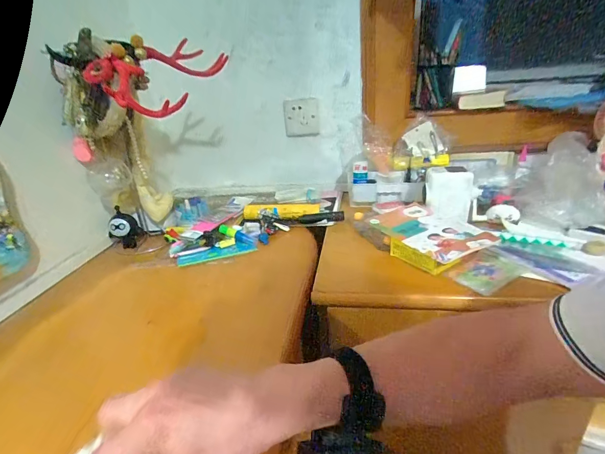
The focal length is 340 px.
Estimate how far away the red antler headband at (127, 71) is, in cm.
59.1
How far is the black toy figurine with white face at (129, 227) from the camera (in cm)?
71.4
